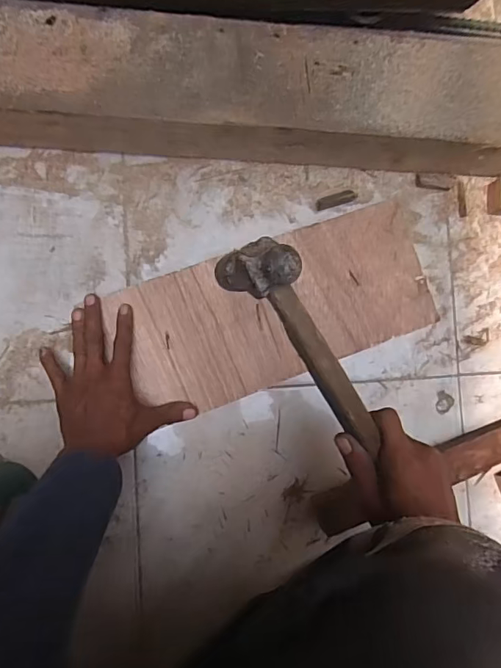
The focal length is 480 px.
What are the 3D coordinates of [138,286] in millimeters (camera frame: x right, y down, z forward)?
(-127, -54, 544)

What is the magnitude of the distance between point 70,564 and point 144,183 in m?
0.409

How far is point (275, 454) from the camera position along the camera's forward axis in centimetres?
56.6

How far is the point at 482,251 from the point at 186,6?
0.447 meters

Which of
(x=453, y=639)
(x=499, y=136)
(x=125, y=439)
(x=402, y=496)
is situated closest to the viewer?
(x=453, y=639)

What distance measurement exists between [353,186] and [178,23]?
26.4 cm

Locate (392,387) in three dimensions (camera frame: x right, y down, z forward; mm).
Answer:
(174, 66, 587)

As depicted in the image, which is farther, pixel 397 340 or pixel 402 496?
pixel 397 340

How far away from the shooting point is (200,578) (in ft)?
1.798

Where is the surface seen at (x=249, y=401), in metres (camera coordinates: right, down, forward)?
(-0.001, 0.080, 0.562)

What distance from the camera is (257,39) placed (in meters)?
0.507

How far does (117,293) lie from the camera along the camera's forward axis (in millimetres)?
540

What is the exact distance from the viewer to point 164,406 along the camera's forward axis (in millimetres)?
522

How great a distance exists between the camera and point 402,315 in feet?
1.897

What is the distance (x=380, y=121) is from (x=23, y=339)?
46.2cm

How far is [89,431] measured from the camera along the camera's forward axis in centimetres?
47.0

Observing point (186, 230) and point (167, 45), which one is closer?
point (167, 45)

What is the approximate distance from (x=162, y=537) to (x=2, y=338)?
28.8 centimetres

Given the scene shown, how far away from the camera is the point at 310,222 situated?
58.5cm

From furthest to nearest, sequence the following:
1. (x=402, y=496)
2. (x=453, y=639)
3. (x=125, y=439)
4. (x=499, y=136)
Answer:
1. (x=499, y=136)
2. (x=125, y=439)
3. (x=402, y=496)
4. (x=453, y=639)

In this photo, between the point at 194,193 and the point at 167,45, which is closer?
the point at 167,45

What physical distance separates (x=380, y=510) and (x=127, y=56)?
1.618 ft

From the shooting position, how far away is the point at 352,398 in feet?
1.241
